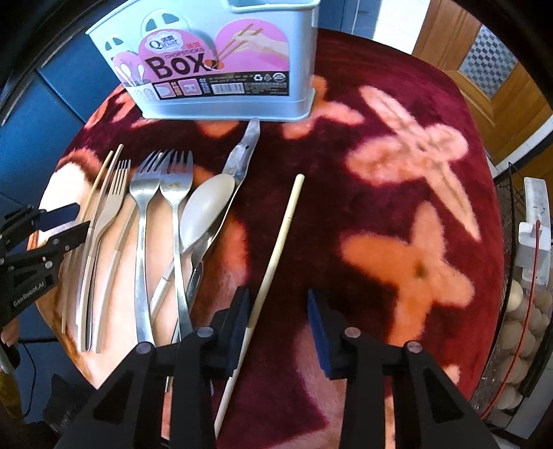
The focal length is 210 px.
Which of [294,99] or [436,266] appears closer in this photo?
[436,266]

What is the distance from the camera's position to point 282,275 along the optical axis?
0.122 meters

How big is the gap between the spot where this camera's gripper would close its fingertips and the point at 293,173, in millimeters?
83

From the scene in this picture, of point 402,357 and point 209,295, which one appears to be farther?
point 209,295

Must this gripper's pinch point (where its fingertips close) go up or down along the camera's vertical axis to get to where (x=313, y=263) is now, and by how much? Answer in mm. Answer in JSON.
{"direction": "up", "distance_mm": 22}

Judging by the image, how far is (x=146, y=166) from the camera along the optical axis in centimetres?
13.5

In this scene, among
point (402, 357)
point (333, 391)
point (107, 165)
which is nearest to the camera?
point (402, 357)

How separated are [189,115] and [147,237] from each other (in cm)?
12.2

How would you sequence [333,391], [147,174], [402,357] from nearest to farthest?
[402,357] → [333,391] → [147,174]

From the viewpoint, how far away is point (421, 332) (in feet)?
0.347

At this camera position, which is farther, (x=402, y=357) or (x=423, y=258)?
(x=423, y=258)

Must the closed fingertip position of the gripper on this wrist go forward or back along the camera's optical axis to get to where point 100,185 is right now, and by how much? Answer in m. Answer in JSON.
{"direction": "forward", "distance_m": 0.020}

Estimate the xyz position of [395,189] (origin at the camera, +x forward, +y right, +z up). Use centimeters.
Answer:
(13.5, 8.7, 3.7)

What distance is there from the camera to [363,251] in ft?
0.399

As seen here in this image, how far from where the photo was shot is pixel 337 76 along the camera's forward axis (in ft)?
0.574

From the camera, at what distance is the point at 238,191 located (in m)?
0.137

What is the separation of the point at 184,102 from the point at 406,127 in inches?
8.23

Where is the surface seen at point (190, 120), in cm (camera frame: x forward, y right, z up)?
(16.5, -8.2, 11.3)

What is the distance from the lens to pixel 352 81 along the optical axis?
0.172 metres

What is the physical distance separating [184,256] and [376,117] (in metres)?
0.199

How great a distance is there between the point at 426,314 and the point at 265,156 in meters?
0.157

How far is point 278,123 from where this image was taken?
0.158 meters

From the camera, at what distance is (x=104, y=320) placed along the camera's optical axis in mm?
116

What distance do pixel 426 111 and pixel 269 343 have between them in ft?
0.888

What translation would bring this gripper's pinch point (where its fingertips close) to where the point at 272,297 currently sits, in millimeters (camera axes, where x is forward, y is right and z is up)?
(-10, -4, 3)

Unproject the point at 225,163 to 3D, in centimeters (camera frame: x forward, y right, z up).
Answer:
(14.2, -3.7, 5.5)

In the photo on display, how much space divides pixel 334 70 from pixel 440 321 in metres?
0.263
